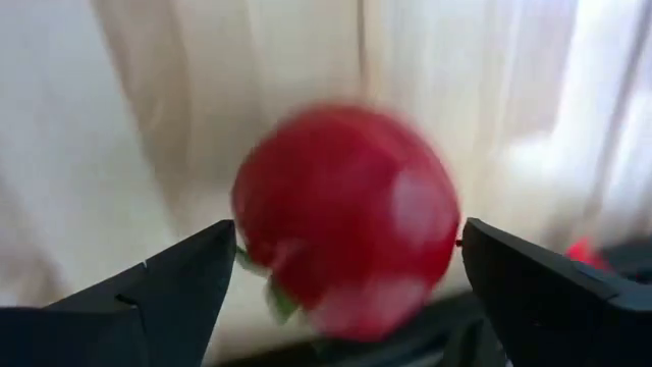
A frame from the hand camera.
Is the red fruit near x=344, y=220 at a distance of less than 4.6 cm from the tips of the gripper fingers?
Yes
